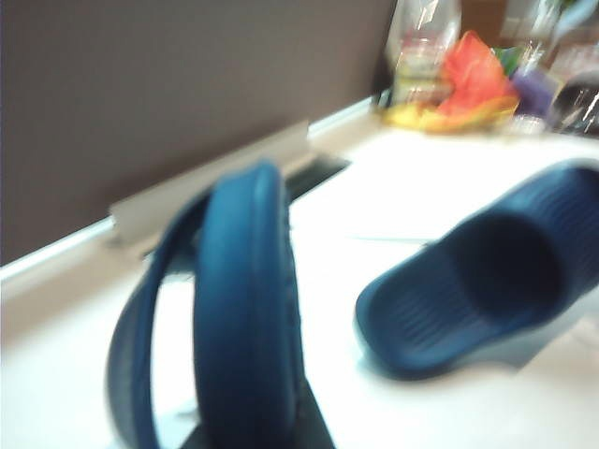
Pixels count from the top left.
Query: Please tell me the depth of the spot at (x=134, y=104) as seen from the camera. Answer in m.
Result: It's roughly 0.485 metres from the lens.
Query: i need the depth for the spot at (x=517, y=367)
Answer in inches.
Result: Roughly 13.8 inches from the viewpoint.
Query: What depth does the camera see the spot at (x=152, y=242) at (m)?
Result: Close to 0.516 metres.
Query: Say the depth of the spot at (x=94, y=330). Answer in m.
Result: Depth: 0.395 metres.
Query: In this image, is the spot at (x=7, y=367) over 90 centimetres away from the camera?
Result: nope
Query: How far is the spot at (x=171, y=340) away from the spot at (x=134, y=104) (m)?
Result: Roughly 0.273 metres in a straight line.
